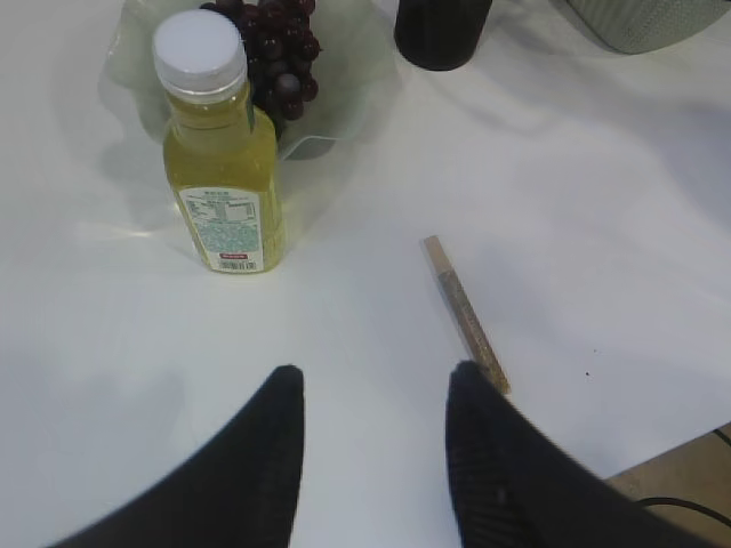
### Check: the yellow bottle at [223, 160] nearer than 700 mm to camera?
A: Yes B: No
A

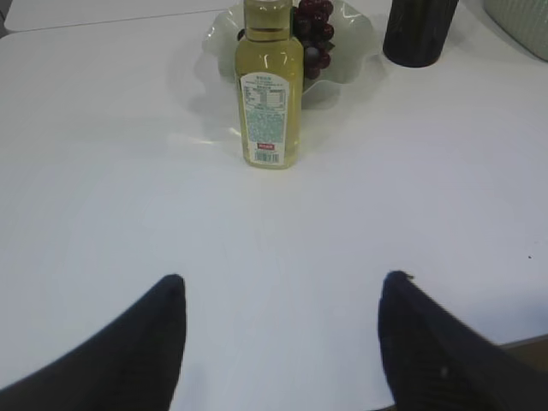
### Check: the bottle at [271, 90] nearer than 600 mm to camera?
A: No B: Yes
B

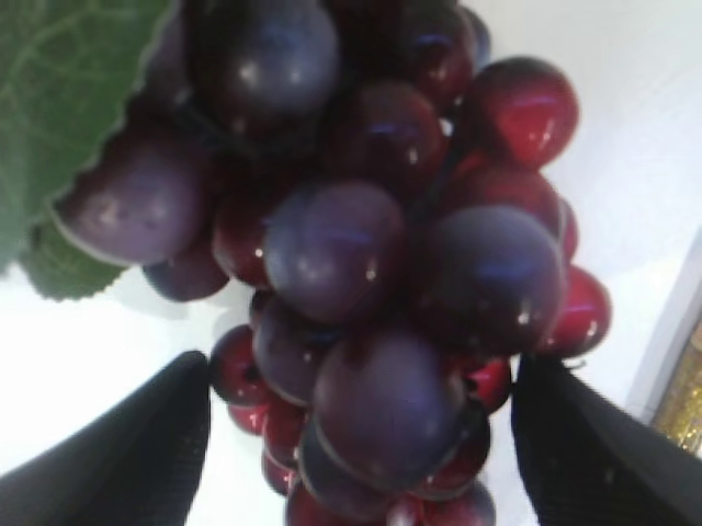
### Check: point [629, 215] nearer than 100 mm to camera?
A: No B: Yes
A

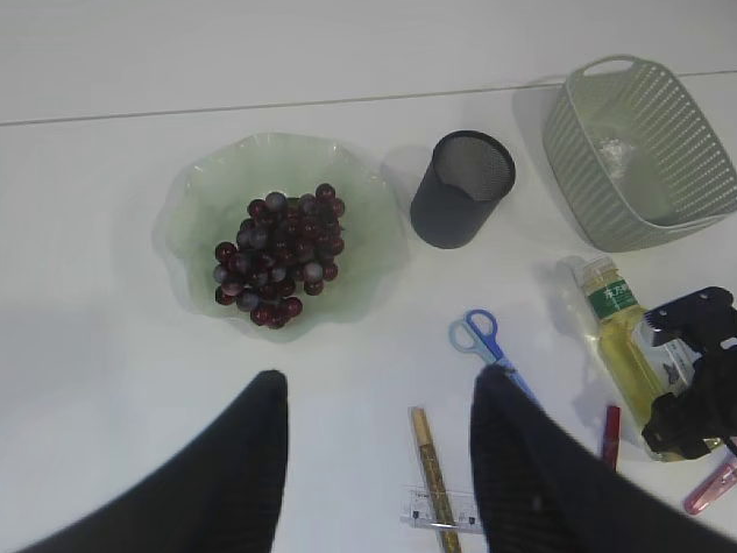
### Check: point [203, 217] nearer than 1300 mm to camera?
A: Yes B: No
A

